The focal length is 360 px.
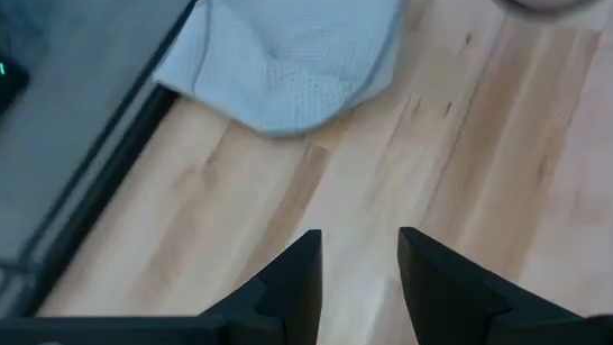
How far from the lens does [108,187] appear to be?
1.365 ft

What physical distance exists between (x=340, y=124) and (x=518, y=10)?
196 mm

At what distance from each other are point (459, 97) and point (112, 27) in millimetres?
2476

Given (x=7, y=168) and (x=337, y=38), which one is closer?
(x=337, y=38)

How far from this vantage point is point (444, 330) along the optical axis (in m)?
0.072

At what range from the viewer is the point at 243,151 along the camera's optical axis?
1.248 feet

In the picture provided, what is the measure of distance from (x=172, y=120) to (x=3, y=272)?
0.764 ft

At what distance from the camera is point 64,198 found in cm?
180.5

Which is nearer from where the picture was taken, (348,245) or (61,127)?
(348,245)

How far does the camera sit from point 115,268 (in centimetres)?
37.8

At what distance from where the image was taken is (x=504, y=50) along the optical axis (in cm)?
31.9

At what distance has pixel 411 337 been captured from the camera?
0.832 ft

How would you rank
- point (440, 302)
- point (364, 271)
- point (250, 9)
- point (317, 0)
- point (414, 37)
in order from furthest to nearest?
point (250, 9), point (317, 0), point (414, 37), point (364, 271), point (440, 302)

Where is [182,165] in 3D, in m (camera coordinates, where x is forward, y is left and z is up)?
(0.401, 0.134, 0.007)

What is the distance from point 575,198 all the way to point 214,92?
0.345m

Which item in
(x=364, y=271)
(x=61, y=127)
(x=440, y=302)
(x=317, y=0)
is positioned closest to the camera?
(x=440, y=302)

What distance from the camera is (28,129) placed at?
7.011ft

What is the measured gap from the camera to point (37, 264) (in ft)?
1.268

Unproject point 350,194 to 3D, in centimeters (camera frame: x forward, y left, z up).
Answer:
(31.6, -3.9, -2.0)

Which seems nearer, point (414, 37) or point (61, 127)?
point (414, 37)

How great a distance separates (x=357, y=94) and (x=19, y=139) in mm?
2448

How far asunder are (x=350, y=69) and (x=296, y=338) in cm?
33.9

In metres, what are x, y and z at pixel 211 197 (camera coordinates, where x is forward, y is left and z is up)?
(0.370, 0.095, -0.025)
